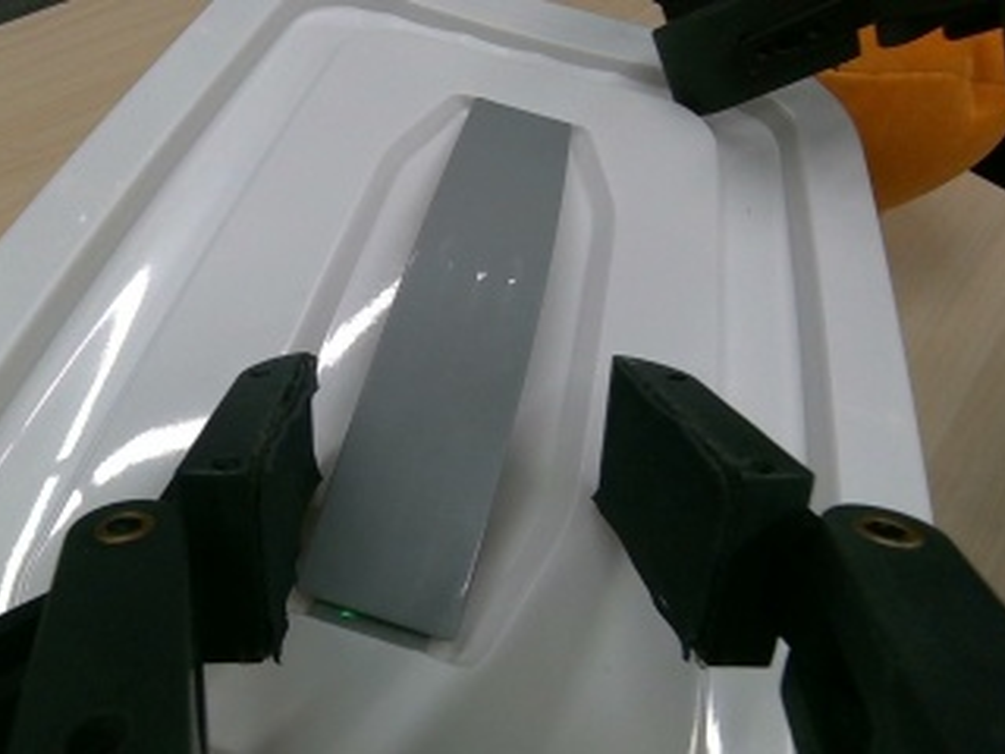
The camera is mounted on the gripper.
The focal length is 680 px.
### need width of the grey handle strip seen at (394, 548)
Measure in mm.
Something like 26 mm.

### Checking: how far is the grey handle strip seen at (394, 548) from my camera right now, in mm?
Approximately 96 mm.

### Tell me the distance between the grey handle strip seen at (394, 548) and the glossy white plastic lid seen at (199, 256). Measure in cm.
7.1 cm or so.

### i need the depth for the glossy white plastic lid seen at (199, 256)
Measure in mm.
133 mm.

